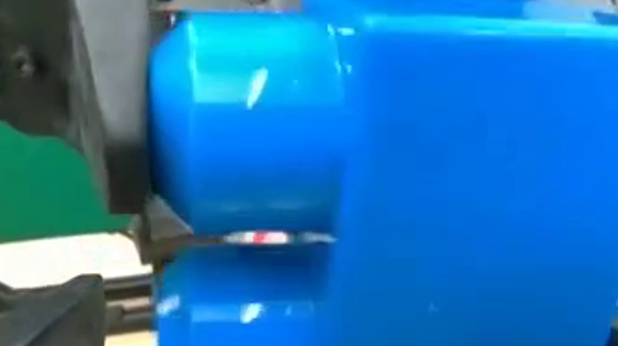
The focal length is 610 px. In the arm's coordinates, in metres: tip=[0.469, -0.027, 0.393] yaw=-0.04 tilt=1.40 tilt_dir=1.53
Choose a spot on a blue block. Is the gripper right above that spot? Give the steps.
Blue block: at (440, 125)
Spot straight below the gripper: (324, 304)
Error right in the image ≈ 0.009 m
Error up in the image ≈ -0.027 m (measured parallel to the ground, though from here the point appears above the landing spot)
Image right, in the arm's axes = (cos(yaw), sin(yaw)) = (cos(-0.04), sin(-0.04)) = (0.999, -0.040)
Image up, in the arm's axes = (-sin(yaw), cos(yaw)) = (0.040, 0.999)
Move = error right * image right + error up * image up = 0.009 * (0.999, -0.040) + (-0.027) * (0.040, 0.999) = (0.008, -0.027) m
Goal = tip + move = (0.469, -0.027) + (0.008, -0.027) = (0.477, -0.054) m
Length of the move = sqrt(0.008^2 + (-0.027)^2) = 0.028 m
Lined up (within 0.02 m)? 0.028 >= 0.02, so no
